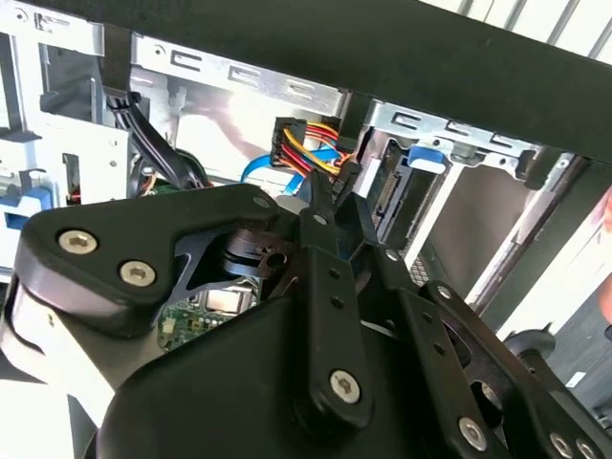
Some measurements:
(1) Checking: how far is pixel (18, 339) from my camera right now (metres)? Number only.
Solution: 0.079
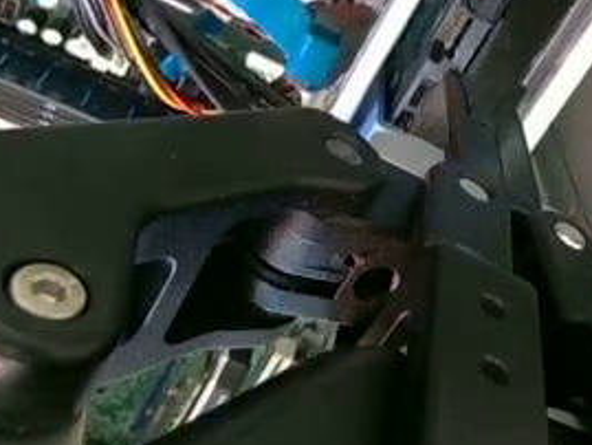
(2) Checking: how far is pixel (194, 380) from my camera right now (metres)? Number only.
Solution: 0.356
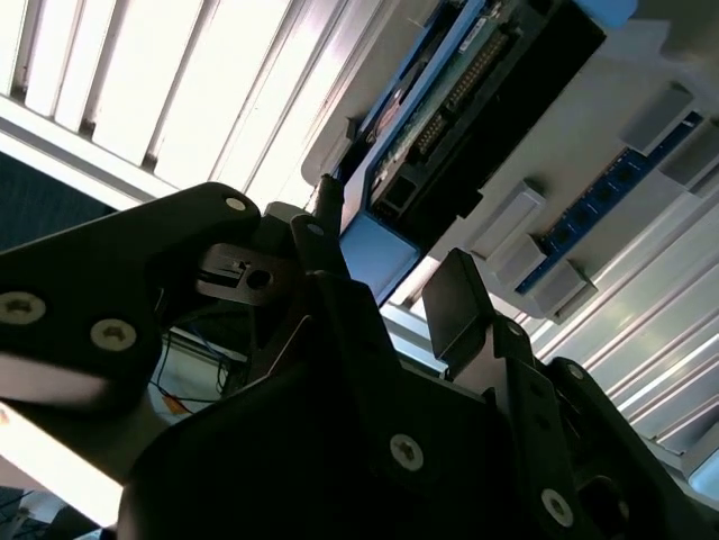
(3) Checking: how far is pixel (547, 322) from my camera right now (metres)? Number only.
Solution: 0.337
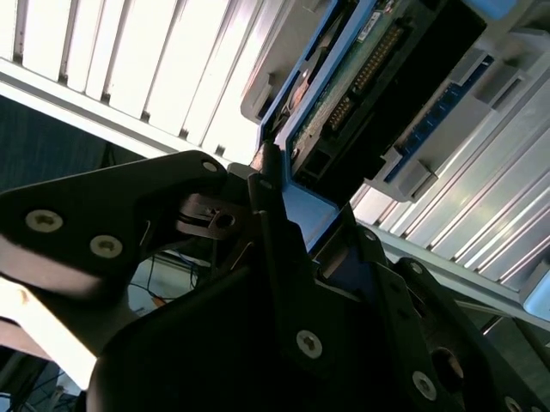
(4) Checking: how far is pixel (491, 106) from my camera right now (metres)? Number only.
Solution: 0.294
